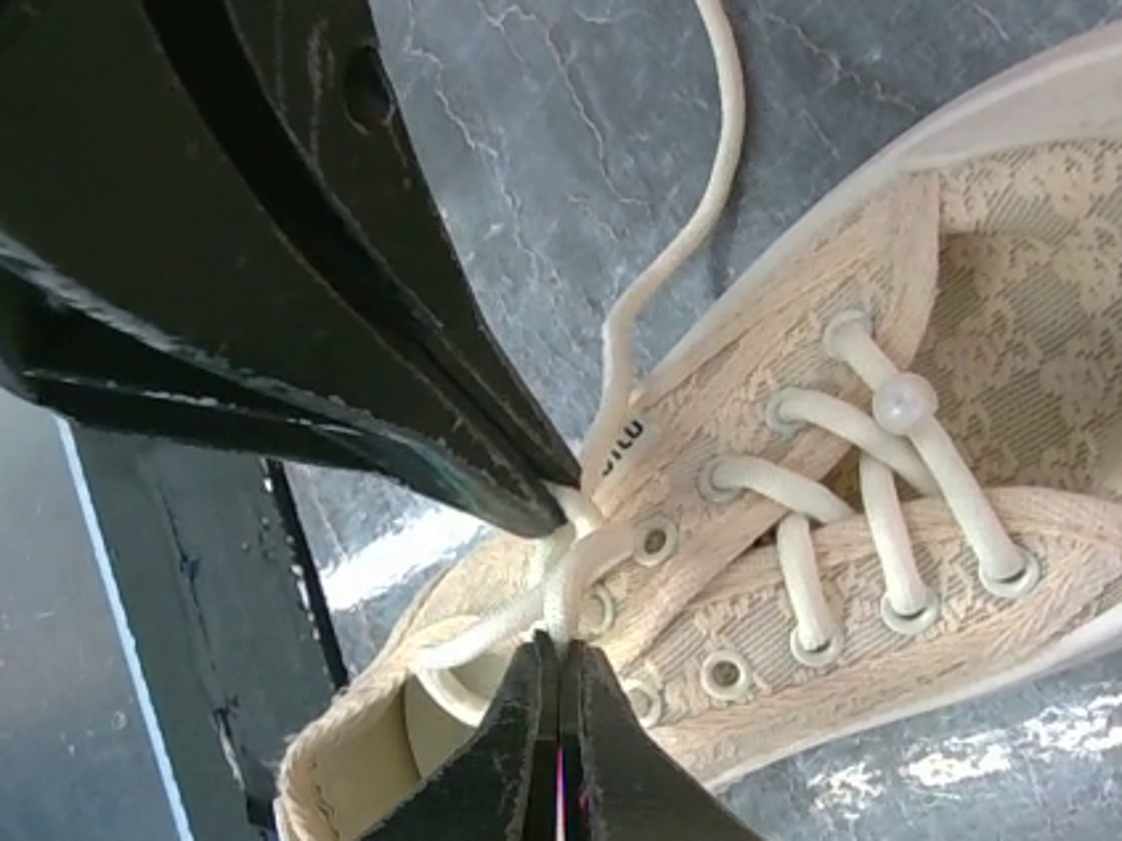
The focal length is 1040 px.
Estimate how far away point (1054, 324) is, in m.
0.167
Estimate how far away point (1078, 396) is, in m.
0.166
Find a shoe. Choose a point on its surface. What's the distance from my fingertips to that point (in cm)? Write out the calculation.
Where the fingertips would meet: at (565, 672), depth ≈ 14.9 cm
Shoe: at (1080, 378), depth ≈ 16.5 cm
Ahead = object depth - fingertip depth = 16.5 - 14.9 = 1.6 cm
Right of the fingertips ≈ 8.2 cm
Down from the fingertips ≈ -4.5 cm
Distance = √(ahead² + right² + down²) = √(1.6² + 8.2² + (-4.5)²) = 9.5 cm
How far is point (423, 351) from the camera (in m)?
0.133
